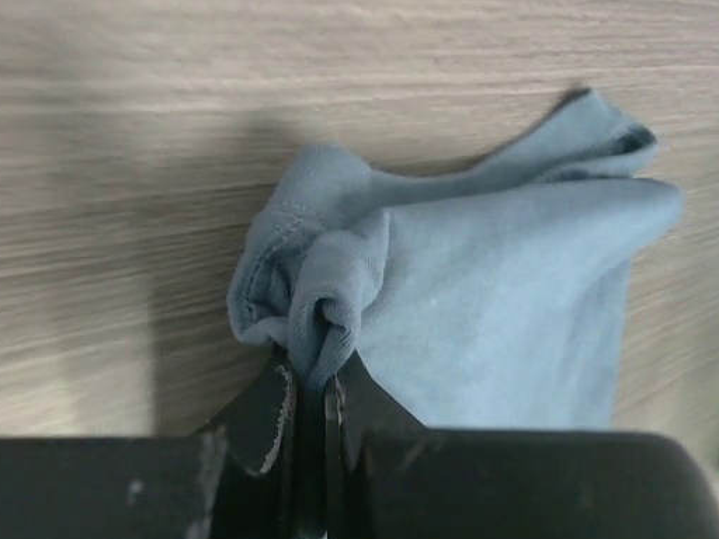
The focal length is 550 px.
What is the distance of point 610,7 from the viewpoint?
9.49 inches

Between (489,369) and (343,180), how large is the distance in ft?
0.351

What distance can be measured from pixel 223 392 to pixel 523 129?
0.522 feet

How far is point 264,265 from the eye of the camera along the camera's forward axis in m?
0.157

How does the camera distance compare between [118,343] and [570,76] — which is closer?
[118,343]

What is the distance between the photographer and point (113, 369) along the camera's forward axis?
0.161m

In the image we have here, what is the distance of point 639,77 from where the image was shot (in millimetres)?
270

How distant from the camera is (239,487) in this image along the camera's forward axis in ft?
0.128

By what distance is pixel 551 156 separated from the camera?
23.9 centimetres

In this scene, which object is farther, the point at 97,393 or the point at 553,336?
the point at 553,336

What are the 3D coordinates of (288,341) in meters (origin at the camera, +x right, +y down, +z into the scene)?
(-0.016, 0.017, 0.126)

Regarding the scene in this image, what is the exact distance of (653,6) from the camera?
0.259 m

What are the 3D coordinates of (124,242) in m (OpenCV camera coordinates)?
(-0.066, -0.008, 0.151)

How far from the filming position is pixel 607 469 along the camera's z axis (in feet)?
0.112

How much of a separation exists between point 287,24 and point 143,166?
58 millimetres

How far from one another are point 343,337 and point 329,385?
0.021 meters

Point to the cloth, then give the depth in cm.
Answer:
[496,296], 21.7 cm

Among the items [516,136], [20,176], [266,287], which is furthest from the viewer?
[516,136]
